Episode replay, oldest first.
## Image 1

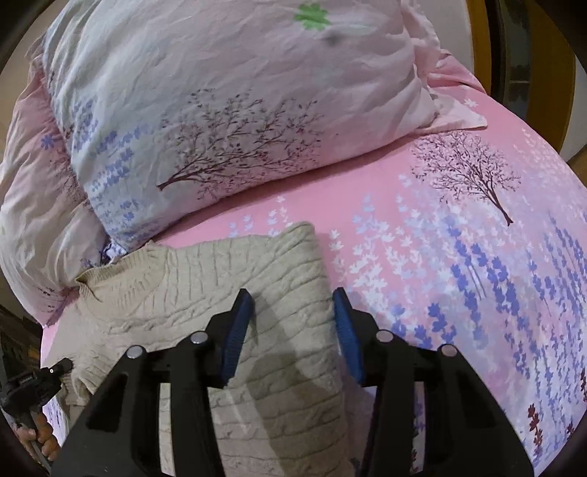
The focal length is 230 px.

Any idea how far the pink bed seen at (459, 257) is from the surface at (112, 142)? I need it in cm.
27.3 centimetres
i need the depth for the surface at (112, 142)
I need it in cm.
13.2 centimetres
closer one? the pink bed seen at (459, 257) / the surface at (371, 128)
the pink bed seen at (459, 257)
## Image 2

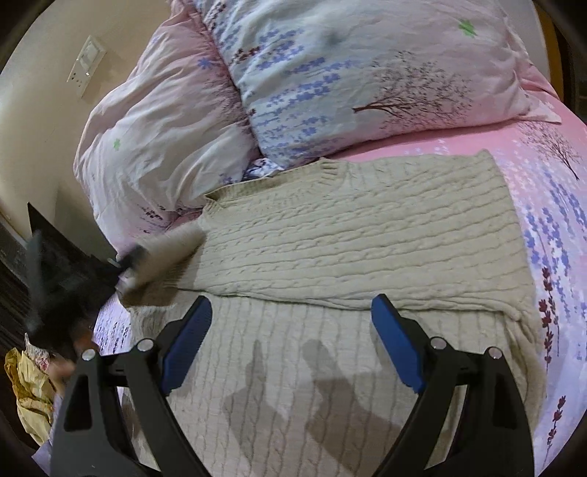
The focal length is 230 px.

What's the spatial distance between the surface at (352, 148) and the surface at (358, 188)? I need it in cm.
7.5 centimetres
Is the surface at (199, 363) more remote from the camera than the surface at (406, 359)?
yes
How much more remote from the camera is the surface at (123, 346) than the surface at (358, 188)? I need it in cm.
7.8 centimetres
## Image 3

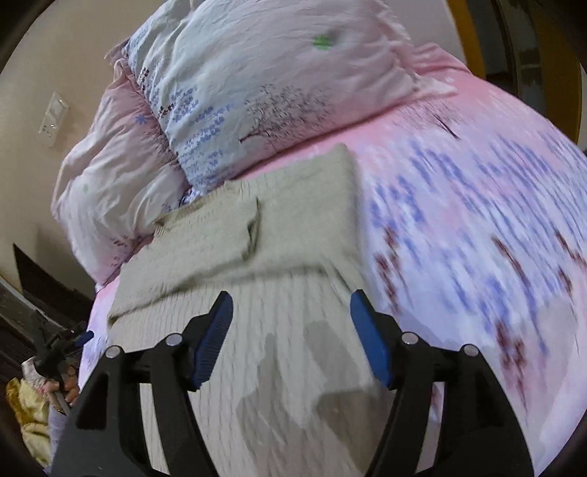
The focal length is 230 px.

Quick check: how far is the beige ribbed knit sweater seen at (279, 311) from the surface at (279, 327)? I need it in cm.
1.4 centimetres
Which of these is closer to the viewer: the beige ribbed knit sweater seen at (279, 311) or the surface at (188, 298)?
the beige ribbed knit sweater seen at (279, 311)
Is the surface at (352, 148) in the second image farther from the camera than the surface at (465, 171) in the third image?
yes
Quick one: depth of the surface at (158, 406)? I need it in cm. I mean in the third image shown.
4.1 centimetres
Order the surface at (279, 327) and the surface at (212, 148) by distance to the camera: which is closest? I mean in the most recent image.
the surface at (279, 327)
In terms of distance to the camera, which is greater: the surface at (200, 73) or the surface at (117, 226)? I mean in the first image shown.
the surface at (117, 226)
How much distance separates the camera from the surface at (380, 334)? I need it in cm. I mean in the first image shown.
7.5 centimetres
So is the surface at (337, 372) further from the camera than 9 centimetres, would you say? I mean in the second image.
yes
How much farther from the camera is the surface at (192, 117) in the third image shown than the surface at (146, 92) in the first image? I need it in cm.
16.6 centimetres
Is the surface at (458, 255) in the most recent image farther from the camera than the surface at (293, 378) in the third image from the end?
yes
